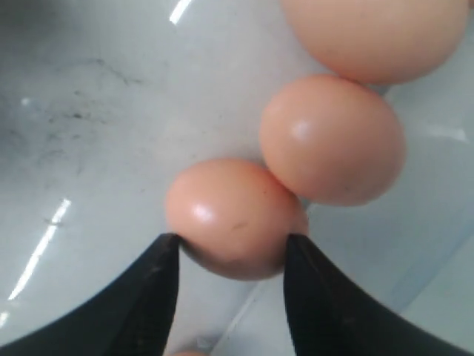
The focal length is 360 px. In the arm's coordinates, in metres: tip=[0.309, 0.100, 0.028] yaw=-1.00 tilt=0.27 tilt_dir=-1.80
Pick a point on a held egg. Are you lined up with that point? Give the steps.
Held egg: pixel (231, 215)
Spot straight below the gripper: (234, 259)
Gap right in the image ≈ -0.001 m
Gap up in the image ≈ 0.017 m
Image right, in the arm's axes = (cos(yaw), sin(yaw)) = (cos(-1.00), sin(-1.00)) = (0.540, -0.841)
Image up, in the arm's axes = (-sin(yaw), cos(yaw)) = (0.841, 0.540)
Move = gap right × image right + gap up × image up = -0.001 × (0.540, -0.841) + 0.017 × (0.841, 0.540) = (0.014, 0.010) m
Goal = tip + move = (0.309, 0.100) + (0.014, 0.010) = (0.323, 0.110) m
Length of the move = √(0.014² + 0.010²) = 0.017 m
Lined up (within 0.02 m)? 0.017 < 0.02, so yes
